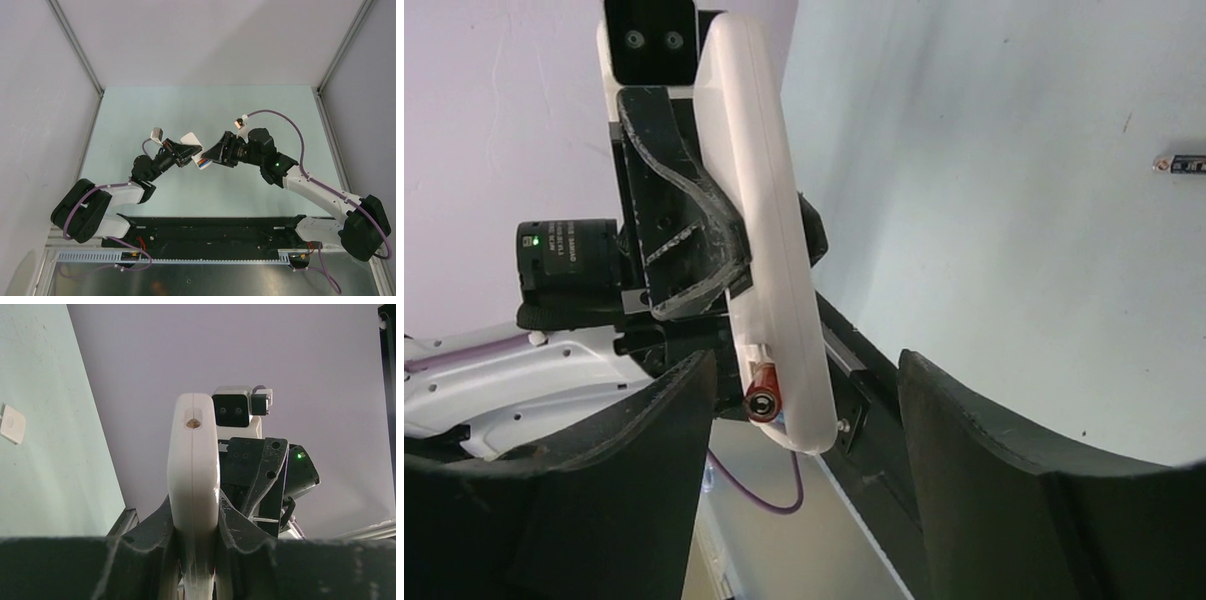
<question>Q: lateral offset of the remote at (776, 249) from the end effector's fingertips. (Unit: mm) A rough figure will do.</question>
<answer>9 millimetres to the left</answer>
<question>How far ahead, along the approach direction, is the remote at (776, 249) from the gripper fingers?
[A] 44 millimetres
[B] 28 millimetres
[C] 18 millimetres</question>
<answer>[C]</answer>
